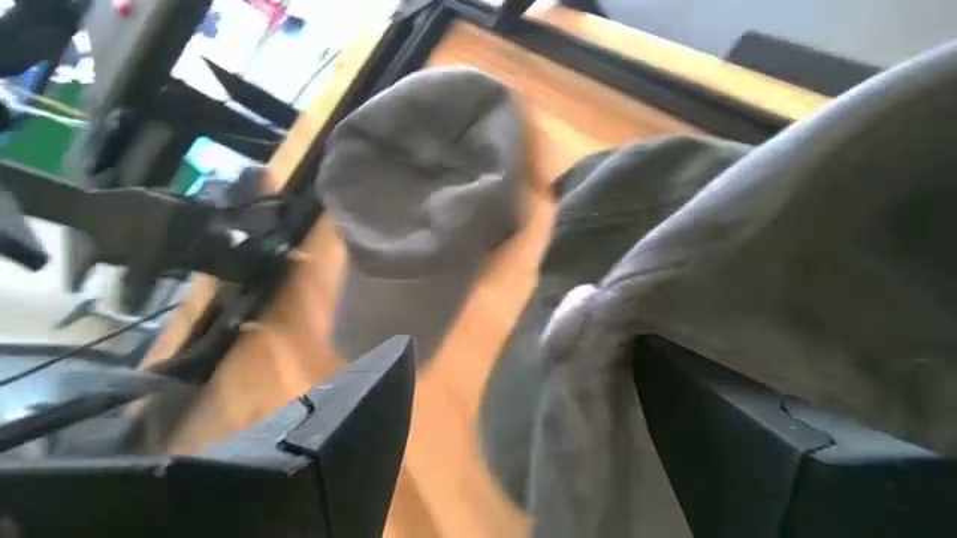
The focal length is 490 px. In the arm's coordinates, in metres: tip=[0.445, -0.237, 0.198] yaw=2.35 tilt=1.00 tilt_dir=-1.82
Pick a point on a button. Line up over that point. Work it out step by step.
Button: at (576, 323)
Spot straight below the gripper: (750, 438)
Gap right in the picture: about 0.013 m (as if seen from straight overhead; perspective puts the point's pixel left of the landing spot)
Gap up in the picture: about 0.002 m
Picture right, in the arm's axes = (cos(yaw), sin(yaw)) = (cos(2.35), sin(2.35)) = (-0.703, 0.711)
Picture up, in the arm's axes = (-sin(yaw), cos(yaw)) = (-0.711, -0.703)
Move = gap right * picture right + gap up * picture up = 0.013 * (-0.703, 0.711) + 0.002 * (-0.711, -0.703) = (-0.011, 0.008) m
Goal = tip + move = (0.445, -0.237) + (-0.011, 0.008) = (0.434, -0.229) m
Length of the move = sqrt((-0.011)^2 + 0.008^2) = 0.014 m
Lined up before the move (within 0.02 m)? 0.014 < 0.02, so yes
